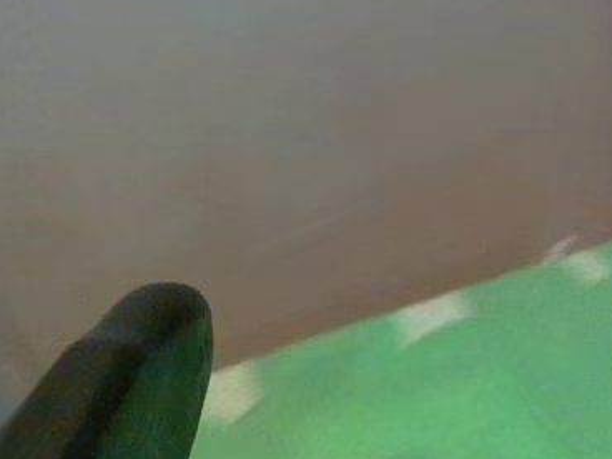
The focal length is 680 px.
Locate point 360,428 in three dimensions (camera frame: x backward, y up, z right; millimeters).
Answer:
(-348, -104, 28)

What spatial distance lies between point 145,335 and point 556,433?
0.281 metres

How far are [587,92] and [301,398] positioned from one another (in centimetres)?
64.9

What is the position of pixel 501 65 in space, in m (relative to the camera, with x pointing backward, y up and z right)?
(-0.800, 0.197, 0.235)

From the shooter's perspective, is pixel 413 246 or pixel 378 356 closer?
pixel 378 356

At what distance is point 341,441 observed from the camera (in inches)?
13.54

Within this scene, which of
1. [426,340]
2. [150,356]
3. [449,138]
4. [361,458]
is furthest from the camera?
[449,138]

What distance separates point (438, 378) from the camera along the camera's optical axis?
1.192ft

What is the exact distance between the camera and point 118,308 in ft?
0.302

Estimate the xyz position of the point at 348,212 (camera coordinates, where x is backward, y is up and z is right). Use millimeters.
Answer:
(-828, 20, 53)

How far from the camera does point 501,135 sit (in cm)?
83.6

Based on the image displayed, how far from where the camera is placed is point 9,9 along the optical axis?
633 mm

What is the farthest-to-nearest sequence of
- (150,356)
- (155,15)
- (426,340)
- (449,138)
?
(449,138), (155,15), (426,340), (150,356)

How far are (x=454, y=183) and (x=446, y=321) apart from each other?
1.555ft

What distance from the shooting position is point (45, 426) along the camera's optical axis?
0.216ft

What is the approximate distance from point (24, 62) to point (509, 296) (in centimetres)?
49.8

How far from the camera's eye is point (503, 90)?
0.813 metres

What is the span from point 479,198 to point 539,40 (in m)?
0.208

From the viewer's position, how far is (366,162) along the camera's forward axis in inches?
31.74

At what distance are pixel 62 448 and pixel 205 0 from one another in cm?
65.9

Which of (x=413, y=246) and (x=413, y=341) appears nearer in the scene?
(x=413, y=341)

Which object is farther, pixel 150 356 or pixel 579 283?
pixel 579 283

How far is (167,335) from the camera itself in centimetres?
8.6
